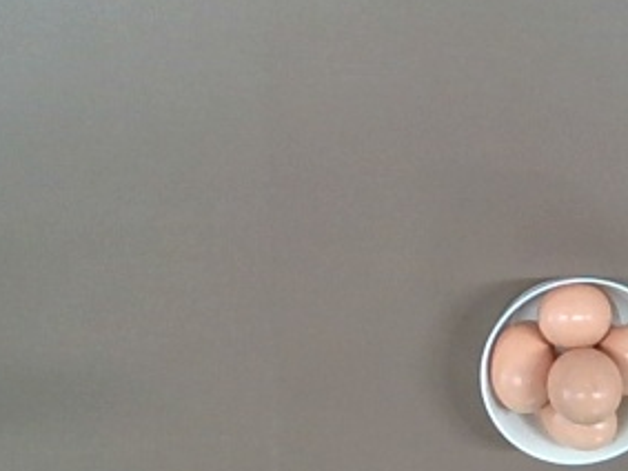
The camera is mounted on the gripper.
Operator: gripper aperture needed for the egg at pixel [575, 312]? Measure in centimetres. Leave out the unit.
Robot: 4.3
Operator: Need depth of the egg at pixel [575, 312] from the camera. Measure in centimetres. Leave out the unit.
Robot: 49.8
